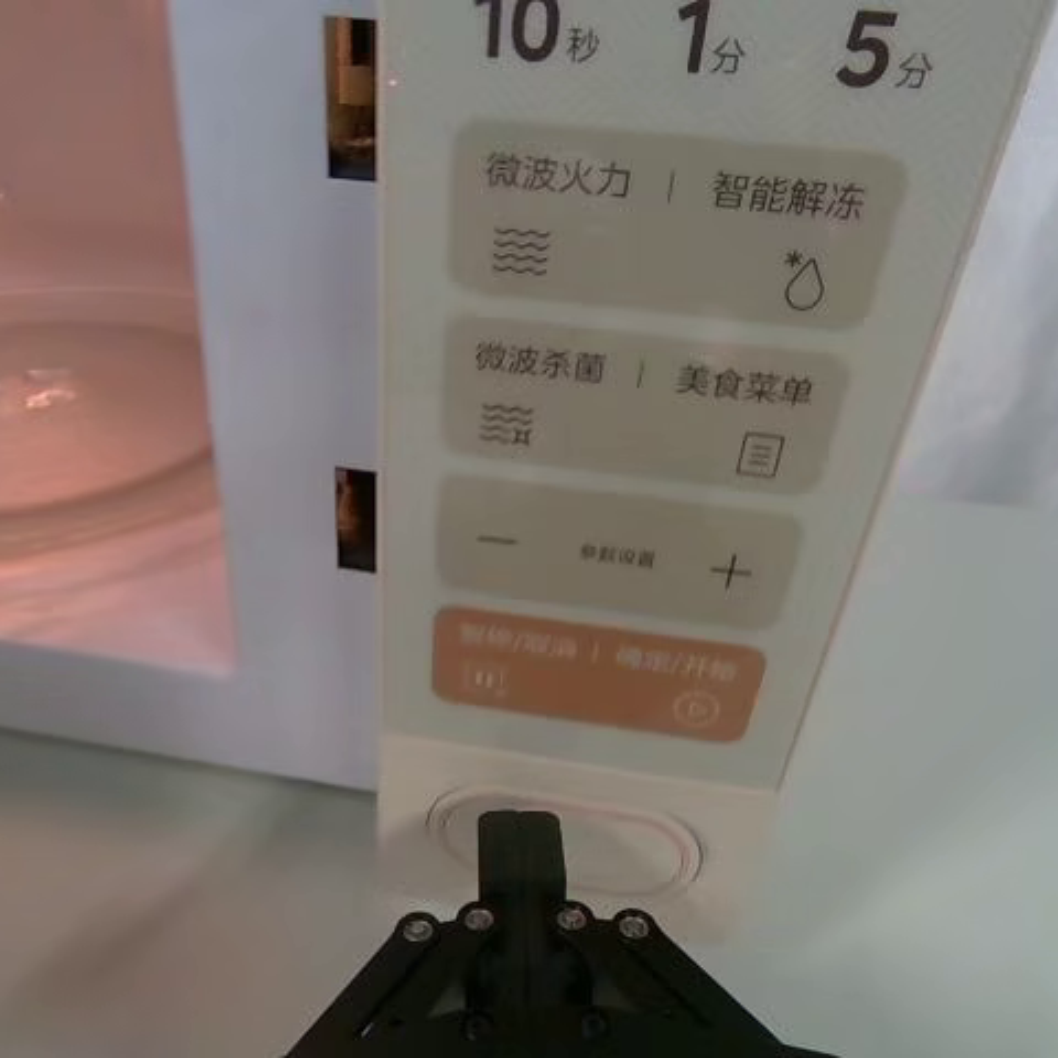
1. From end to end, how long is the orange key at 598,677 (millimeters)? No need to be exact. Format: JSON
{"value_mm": 58}
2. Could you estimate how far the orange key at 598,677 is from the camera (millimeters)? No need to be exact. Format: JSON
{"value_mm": 156}
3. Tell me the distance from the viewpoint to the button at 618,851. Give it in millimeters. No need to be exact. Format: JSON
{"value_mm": 180}
